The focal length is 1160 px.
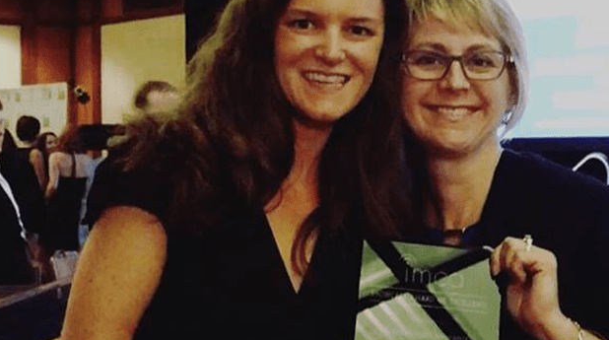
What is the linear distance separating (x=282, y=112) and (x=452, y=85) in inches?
8.8

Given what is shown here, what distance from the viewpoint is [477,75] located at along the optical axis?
58.9 inches

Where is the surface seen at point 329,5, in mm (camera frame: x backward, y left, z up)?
(-1411, -31, 199)

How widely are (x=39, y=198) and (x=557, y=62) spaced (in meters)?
3.61

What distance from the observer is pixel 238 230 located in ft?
4.60

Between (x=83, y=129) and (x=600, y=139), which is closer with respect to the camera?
(x=600, y=139)

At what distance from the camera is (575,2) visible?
6.42m

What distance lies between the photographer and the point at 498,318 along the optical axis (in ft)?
4.40

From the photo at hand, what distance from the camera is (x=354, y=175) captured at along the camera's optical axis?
4.85 feet

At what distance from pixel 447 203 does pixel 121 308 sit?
453 mm

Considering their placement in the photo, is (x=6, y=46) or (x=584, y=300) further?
(x=6, y=46)

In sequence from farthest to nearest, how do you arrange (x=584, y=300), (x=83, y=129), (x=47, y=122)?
(x=47, y=122) → (x=83, y=129) → (x=584, y=300)

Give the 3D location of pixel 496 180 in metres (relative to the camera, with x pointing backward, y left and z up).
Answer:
(-1.51, -0.25, -0.01)

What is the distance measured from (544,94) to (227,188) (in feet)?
17.7

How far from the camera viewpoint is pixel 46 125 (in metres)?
11.4

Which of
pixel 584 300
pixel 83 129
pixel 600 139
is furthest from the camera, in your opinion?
pixel 83 129

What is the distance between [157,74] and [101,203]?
398 inches

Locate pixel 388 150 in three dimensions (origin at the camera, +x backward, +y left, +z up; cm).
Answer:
(-151, -11, 3)

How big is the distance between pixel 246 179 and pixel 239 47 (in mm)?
170

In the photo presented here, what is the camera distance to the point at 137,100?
4.24m

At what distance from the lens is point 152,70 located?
37.5 ft

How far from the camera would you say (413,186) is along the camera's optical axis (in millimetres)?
1562
